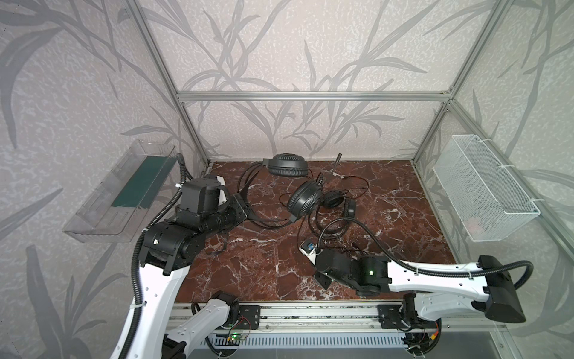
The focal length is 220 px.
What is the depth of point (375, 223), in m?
0.991
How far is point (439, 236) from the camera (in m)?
0.950
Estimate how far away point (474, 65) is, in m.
0.852
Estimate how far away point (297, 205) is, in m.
0.513
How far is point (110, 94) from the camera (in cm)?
65.5
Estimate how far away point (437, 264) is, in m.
0.472
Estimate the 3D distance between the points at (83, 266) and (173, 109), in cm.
66.6
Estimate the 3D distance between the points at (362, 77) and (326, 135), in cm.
33.2
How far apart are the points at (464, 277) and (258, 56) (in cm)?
93.6
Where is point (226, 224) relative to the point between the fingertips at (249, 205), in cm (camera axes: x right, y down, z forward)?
-2.1, 2.7, -13.2
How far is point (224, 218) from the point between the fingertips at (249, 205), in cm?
13.7
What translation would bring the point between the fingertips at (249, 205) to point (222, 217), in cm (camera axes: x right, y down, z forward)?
-2.6, 1.0, -14.2
